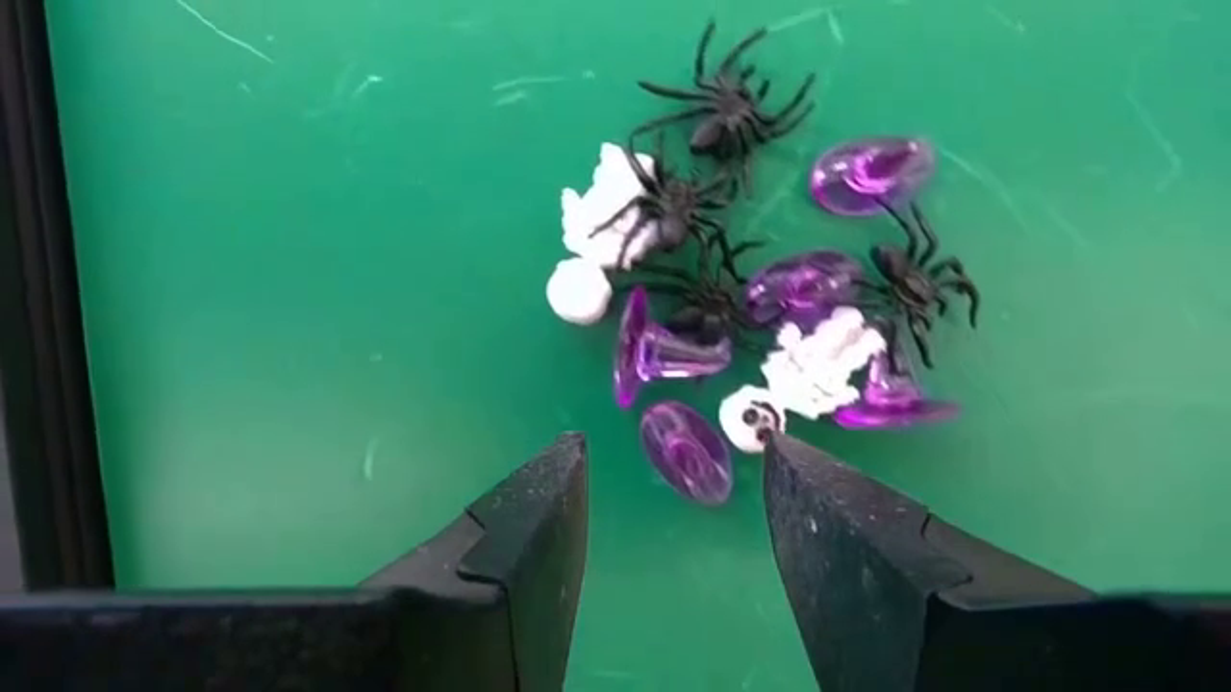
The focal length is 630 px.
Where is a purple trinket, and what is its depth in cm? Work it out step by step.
Position in the image: (681, 441)
Edges: (646, 411), (730, 495)
Size in the image = sqrt((730 - 646)^2 + (495 - 411)^2) = 119 px
Actual size: about 2.5 cm
Depth = focal length * actual size / size in the image = 630 * 2.5 / 119 = 13.2 cm
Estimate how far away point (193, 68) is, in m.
0.138
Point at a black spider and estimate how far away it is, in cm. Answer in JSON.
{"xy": [737, 127], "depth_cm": 12.6}
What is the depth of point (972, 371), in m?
0.128
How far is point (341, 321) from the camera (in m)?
0.139
